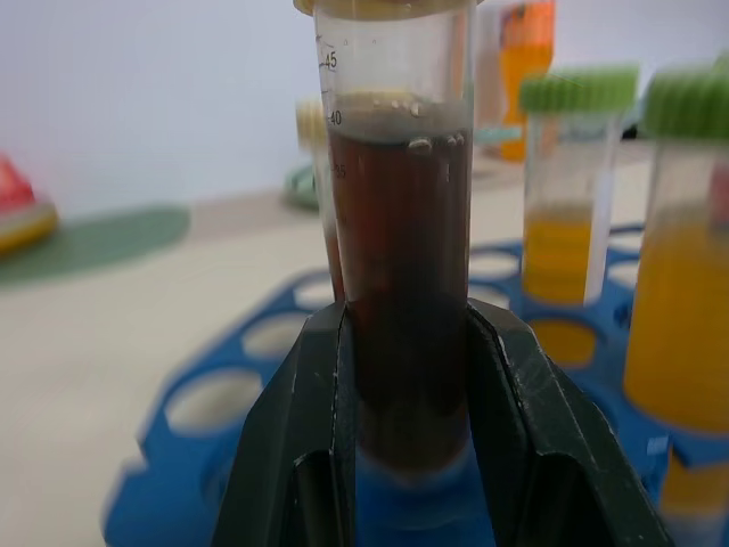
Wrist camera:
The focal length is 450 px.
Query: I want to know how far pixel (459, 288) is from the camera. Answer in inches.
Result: 3.2
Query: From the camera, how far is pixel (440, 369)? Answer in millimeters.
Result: 83
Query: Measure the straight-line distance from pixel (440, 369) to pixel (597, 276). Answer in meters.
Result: 0.113
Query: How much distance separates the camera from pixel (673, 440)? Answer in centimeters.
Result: 9.8
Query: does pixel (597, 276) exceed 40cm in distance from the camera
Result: Nope
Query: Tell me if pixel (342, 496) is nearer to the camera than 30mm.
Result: Nope
